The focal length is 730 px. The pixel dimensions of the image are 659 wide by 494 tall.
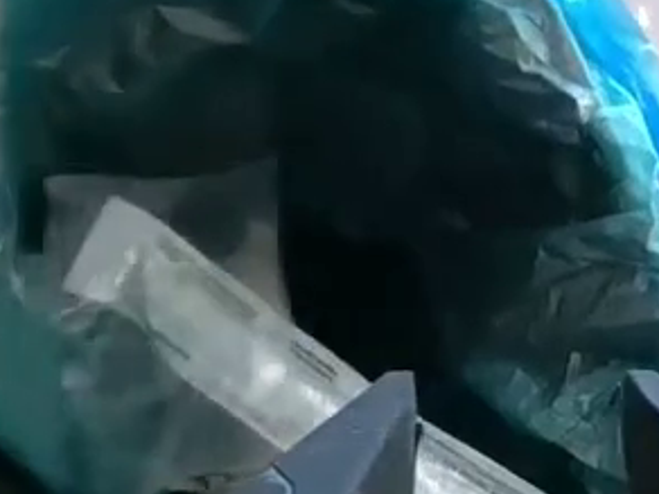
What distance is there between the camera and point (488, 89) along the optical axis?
0.558 ft

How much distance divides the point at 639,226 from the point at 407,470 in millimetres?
99

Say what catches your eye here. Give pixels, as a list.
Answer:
- long silvery wrapper (301, 384)

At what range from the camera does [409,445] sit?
0.090 m

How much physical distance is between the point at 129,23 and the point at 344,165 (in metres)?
0.066

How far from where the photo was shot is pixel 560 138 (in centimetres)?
16.5

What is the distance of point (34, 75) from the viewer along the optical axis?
6.82 inches

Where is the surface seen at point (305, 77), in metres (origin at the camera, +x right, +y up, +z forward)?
(-0.005, 0.044, 0.199)

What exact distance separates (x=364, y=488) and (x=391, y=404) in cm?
2.1

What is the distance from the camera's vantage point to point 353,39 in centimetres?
18.6

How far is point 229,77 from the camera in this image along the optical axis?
19.7 cm

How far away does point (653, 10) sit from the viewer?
1.832 m

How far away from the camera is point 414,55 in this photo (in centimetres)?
18.1

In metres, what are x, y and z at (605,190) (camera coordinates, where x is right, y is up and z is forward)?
(0.064, 0.013, 0.164)

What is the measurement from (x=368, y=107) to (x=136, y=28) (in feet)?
0.192
